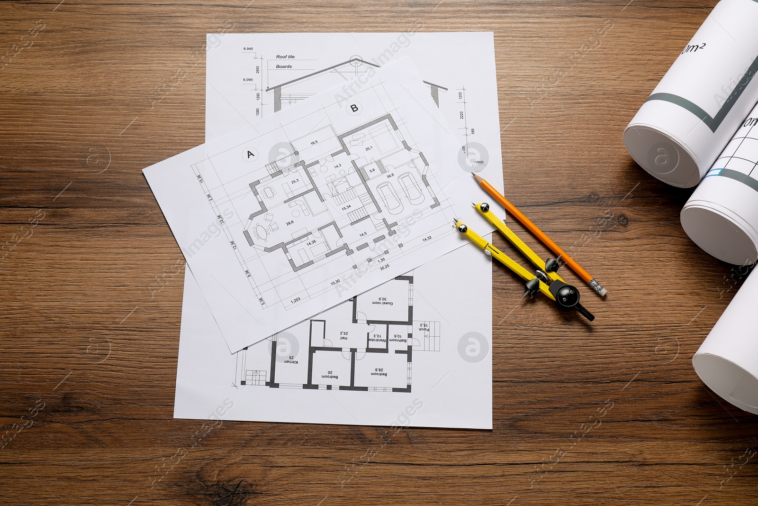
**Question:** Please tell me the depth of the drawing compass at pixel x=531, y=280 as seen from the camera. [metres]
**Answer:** Somewhere near 0.546 metres.

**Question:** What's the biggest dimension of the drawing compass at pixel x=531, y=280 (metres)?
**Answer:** Approximately 0.164 metres.

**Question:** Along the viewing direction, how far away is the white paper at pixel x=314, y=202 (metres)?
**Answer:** The camera is 0.574 metres from the white paper at pixel x=314, y=202.

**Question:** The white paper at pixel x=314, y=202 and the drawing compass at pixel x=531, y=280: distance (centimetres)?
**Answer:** Estimated: 22.8 centimetres.

